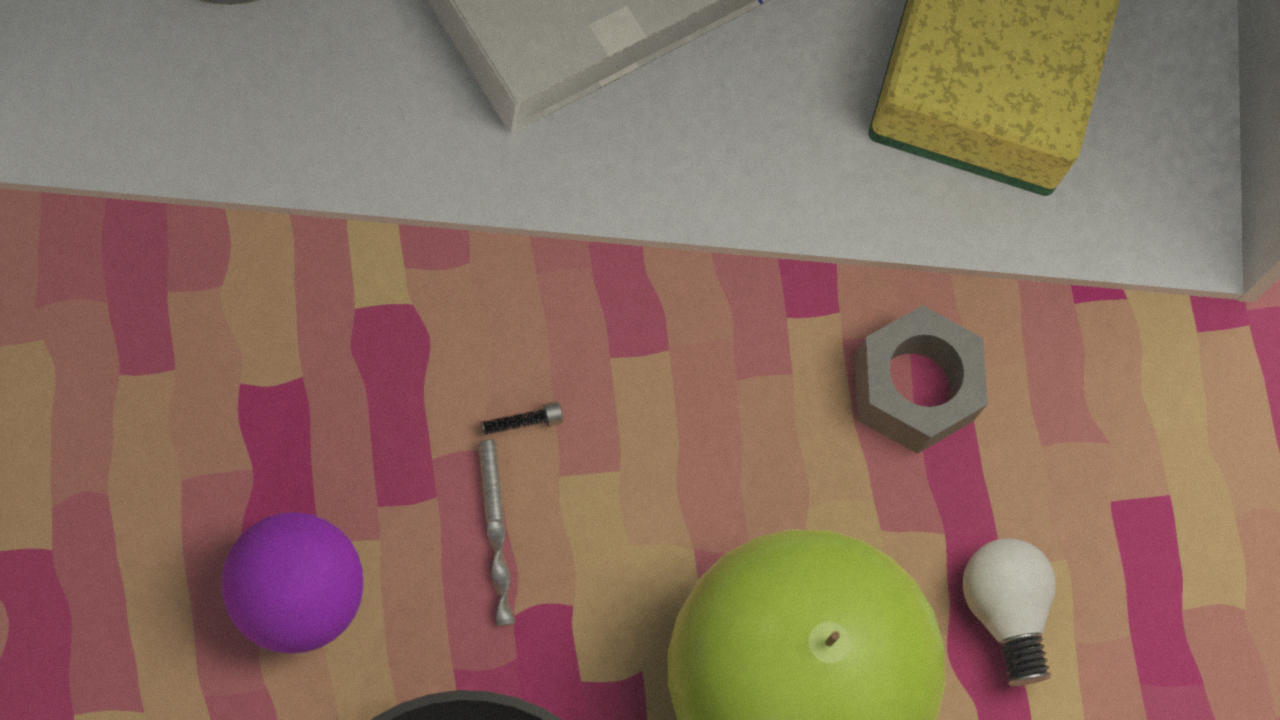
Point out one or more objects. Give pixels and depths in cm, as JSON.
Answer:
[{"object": "nut", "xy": [936, 346], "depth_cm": 83.0}]

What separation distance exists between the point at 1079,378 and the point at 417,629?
23.4 cm

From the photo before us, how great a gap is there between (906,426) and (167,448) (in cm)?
23.4

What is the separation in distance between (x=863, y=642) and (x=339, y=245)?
0.734 ft

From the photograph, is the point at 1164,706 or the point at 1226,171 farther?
the point at 1226,171

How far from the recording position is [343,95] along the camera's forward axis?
84.1cm

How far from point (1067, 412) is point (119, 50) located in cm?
33.4

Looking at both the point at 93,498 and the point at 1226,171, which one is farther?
the point at 1226,171

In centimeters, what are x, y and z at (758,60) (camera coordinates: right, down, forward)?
(4.0, -10.1, 86.1)

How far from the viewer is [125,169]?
82.5 cm

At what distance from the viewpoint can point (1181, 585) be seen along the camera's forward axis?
0.827 metres

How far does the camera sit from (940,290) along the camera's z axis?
849 mm

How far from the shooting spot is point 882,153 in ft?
2.807

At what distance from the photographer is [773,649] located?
0.730 m

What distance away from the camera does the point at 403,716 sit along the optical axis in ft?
2.496

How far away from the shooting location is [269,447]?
808 millimetres

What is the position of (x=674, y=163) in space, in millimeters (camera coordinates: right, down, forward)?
(11, -65, 846)
